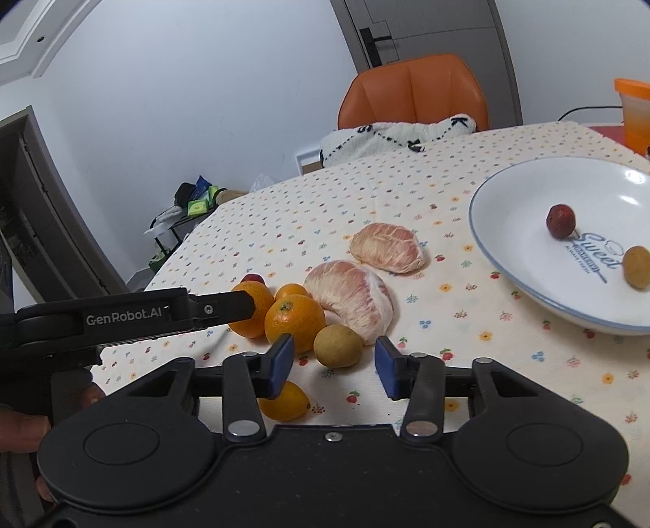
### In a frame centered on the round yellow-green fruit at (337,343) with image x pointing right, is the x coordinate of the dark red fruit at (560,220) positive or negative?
positive

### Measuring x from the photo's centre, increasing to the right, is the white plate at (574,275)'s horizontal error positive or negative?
positive

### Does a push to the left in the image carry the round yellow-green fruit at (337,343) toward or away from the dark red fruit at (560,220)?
away from

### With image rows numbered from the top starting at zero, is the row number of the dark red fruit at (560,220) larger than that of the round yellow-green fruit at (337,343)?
no

